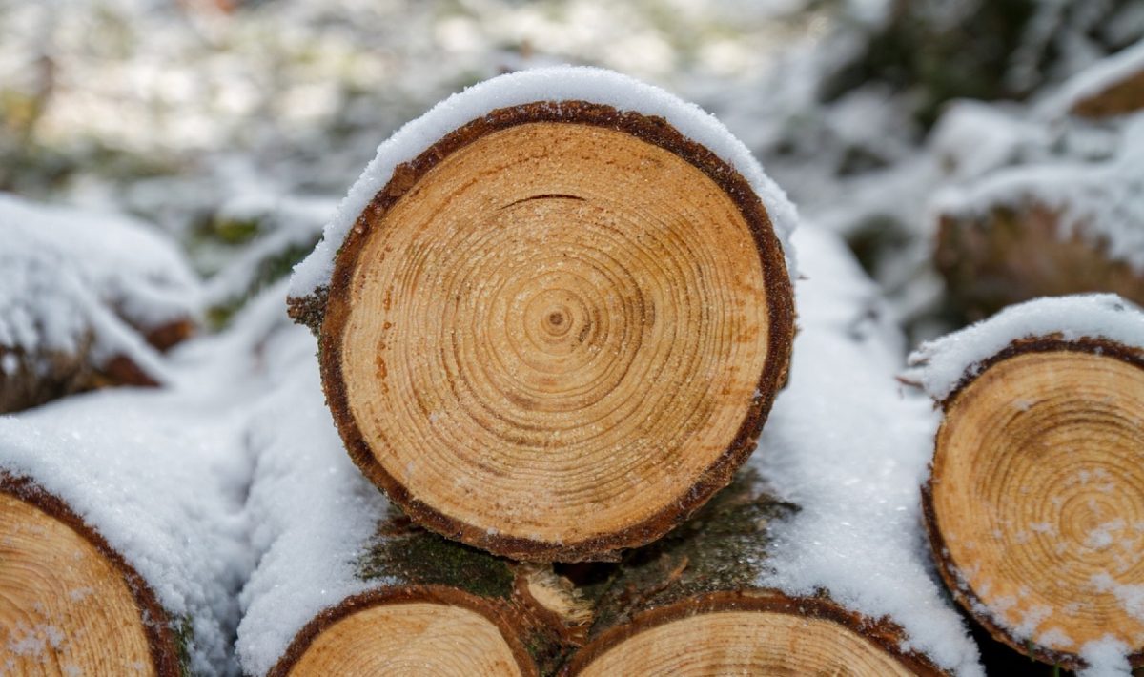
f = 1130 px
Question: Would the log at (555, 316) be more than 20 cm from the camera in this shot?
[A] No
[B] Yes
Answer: B

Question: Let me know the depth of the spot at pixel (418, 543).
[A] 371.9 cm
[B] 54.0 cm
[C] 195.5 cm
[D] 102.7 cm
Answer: B

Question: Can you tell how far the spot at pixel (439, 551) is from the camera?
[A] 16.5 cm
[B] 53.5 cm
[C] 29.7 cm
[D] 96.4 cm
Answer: B

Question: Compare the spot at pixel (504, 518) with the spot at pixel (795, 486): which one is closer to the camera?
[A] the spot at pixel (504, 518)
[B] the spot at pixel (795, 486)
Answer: A

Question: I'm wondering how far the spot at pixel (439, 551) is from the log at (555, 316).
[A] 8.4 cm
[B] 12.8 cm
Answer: B

